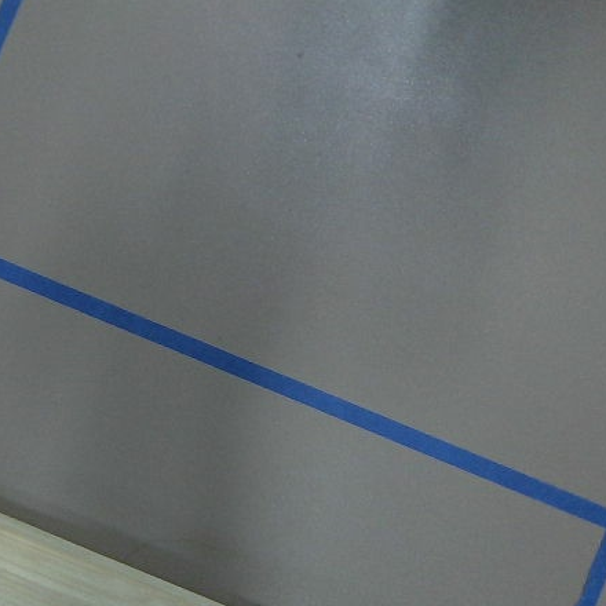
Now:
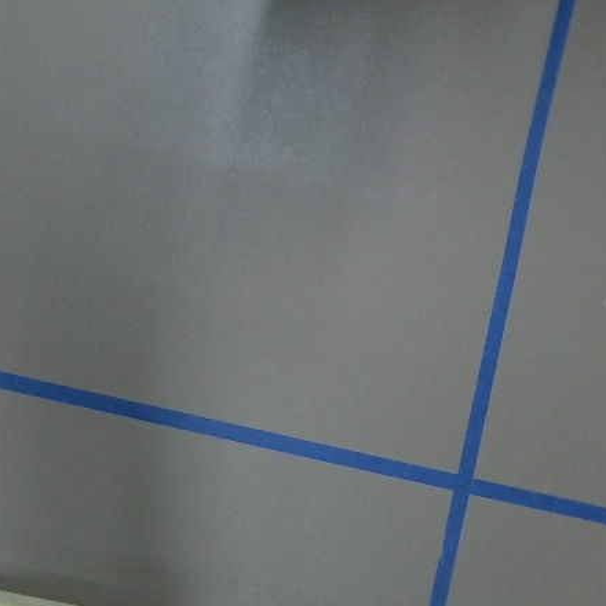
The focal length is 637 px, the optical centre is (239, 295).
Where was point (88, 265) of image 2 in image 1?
[221, 200]
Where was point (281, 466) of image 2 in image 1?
[406, 463]
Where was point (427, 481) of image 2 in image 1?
[576, 512]
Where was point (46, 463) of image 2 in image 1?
[142, 413]
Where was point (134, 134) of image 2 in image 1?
[294, 58]
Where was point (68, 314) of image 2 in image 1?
[190, 252]
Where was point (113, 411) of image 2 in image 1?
[225, 368]
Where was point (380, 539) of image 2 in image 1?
[509, 568]
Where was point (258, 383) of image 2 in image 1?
[393, 364]
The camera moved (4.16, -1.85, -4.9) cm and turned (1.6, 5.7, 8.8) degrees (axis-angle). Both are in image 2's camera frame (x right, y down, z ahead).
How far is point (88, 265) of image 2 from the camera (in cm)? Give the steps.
Match in image 1: (221, 200)
Lens distortion: small
With the camera's turn undone = (221, 200) rotated by (-1.6, -5.7, -8.8) degrees = (145, 226)
Parallax in x = 145 - 88 = 57 px
Pixels from centre = 145 - 239 = -94 px
Depth = (focal length * move right - pixels from centre * move ahead) / parallax = (637 * 4.16 - (-94) * (-4.9)) / 57 = (2649.92 - 460.6) / 57 = 2189.32 / 57 = 38.4 cm
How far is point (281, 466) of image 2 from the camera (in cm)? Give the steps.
Match in image 1: (406, 463)
Lens distortion: small
With the camera's turn undone = (406, 463) rotated by (-1.6, -5.7, -8.8) degrees = (365, 456)
Parallax in x = 365 - 281 = 84 px
Pixels from centre = 365 - 239 = 126 px
Depth = (focal length * move right - pixels from centre * move ahead) / parallax = (637 * 4.16 - 126 * (-4.9)) / 84 = (2649.92 - (-617.4)) / 84 = 3267.32 / 84 = 38.9 cm
